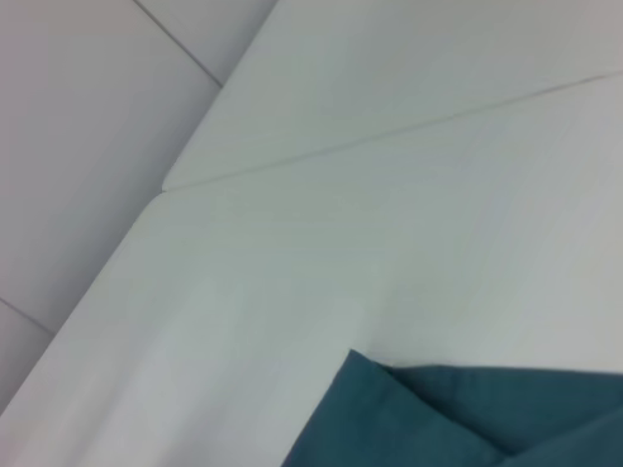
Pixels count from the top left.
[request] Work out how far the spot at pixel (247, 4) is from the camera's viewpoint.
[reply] 107.8 centimetres.
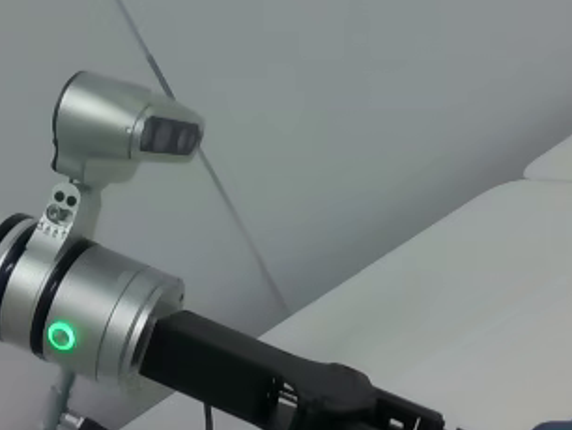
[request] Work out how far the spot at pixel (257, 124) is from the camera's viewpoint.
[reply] 93.6 centimetres.
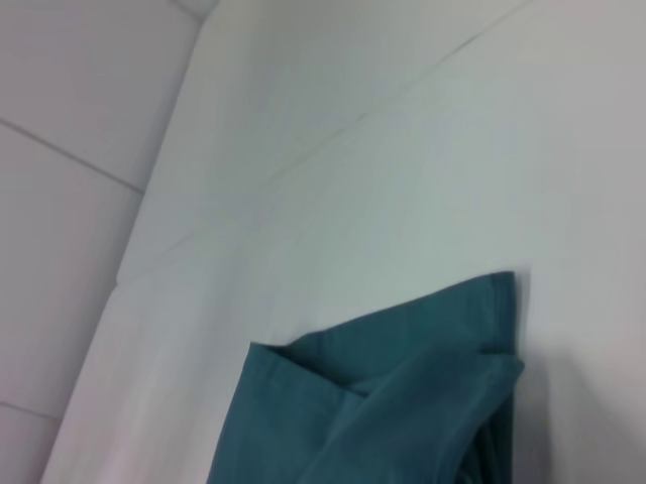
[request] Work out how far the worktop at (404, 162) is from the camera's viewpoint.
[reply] 45.9 centimetres.
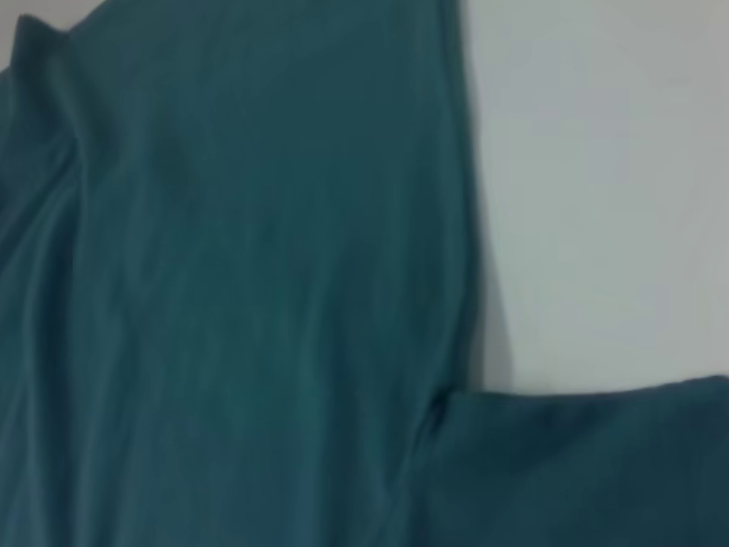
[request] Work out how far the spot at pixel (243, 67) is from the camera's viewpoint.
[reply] 48.3 centimetres.
